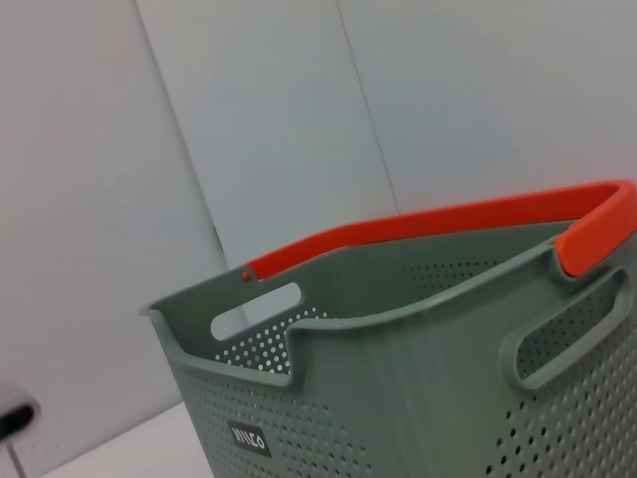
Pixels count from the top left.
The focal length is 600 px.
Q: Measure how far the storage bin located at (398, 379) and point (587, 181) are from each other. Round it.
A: About 26 cm
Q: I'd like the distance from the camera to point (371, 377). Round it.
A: About 29 cm
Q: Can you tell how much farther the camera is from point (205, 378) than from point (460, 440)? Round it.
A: About 16 cm
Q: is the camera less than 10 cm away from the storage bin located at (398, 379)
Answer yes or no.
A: No
